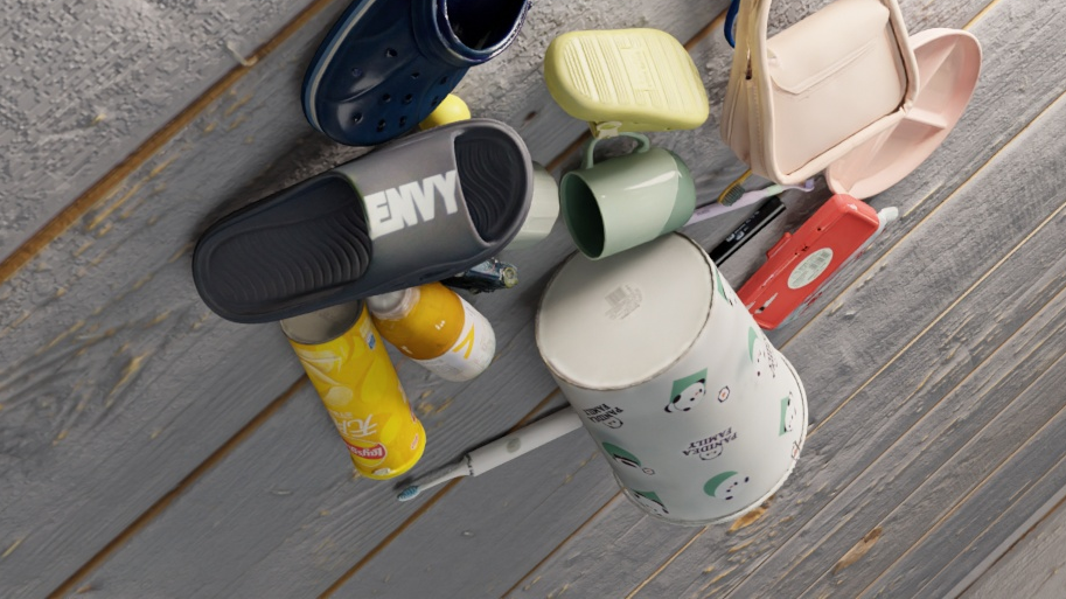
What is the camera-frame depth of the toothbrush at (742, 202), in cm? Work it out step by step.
Edge pixels: (690, 216), (814, 181)
Real size parallel to the image plane ≈ 13.8 cm
Apparent size = √((814 - 690)² + (216 - 181)²) = 129 px
Focal length ≈ 1070 px
Depth = focal length · real size / apparent size = 1070 · 13.8 / 129 = 114.5 cm
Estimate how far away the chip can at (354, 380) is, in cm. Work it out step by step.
Edge pixels: (319, 310), (405, 472)
Real size parallel to the image plane ≈ 16.2 cm
Apparent size = √((405 - 319)² + (472 - 310)²) = 183 px
Depth = focal length · real size / apparent size = 1070 · 16.2 / 183 = 94.7 cm
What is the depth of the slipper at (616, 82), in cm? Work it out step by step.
Edge pixels: (546, 87), (701, 76)
Real size parallel to the image plane ≈ 13.1 cm
Apparent size = √((701 - 546)² + (87 - 76)²) = 155 px
Depth = focal length · real size / apparent size = 1070 · 13.1 / 155 = 90.4 cm
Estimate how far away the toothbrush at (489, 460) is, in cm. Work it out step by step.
Edge pixels: (396, 499), (577, 415)
Real size parallel to the image plane ≈ 21.6 cm
Apparent size = √((577 - 396)² + (499 - 415)²) = 200 px
Depth = focal length · real size / apparent size = 1070 · 21.6 / 200 = 115.6 cm
